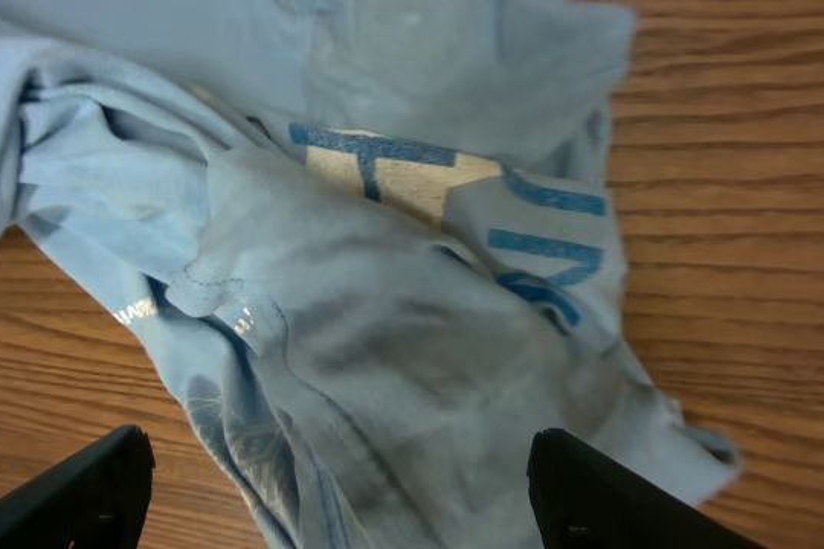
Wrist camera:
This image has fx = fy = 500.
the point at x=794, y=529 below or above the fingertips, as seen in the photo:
below
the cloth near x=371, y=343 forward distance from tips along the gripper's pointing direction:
4.6 cm
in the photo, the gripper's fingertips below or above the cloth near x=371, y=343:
below
